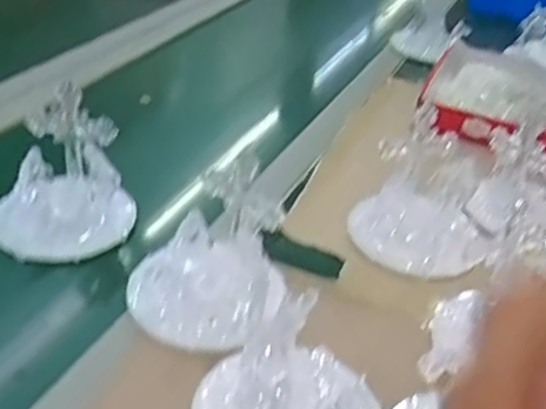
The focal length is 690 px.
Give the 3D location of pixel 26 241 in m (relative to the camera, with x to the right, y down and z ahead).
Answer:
(-0.224, 0.034, 0.639)

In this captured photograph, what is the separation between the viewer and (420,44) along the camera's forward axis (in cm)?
115.8

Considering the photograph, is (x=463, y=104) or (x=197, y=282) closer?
(x=197, y=282)

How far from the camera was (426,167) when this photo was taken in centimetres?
68.7

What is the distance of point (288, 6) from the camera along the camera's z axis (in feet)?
5.415

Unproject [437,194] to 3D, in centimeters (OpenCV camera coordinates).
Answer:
(16.3, -1.0, 68.6)

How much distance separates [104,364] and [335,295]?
0.204 m

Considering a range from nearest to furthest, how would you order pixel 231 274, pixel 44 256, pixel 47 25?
pixel 231 274
pixel 44 256
pixel 47 25

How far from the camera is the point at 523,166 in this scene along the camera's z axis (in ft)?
2.304

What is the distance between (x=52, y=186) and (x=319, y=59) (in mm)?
1178

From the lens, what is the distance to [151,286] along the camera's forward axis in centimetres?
57.3

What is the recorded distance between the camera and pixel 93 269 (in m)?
0.682

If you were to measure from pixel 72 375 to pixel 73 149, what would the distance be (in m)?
0.242

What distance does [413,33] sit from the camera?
1160 millimetres

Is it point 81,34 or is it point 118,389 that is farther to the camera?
point 81,34

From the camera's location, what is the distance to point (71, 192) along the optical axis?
682 millimetres

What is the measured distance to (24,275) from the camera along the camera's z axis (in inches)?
25.99

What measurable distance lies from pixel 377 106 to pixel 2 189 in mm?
548

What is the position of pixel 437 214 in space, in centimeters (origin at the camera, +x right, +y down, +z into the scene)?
(16.3, 1.0, 68.5)

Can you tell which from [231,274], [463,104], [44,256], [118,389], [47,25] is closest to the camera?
[118,389]

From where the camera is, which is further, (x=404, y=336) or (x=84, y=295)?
(x=84, y=295)

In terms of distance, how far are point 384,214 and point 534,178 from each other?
0.159m

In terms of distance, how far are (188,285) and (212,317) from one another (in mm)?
37
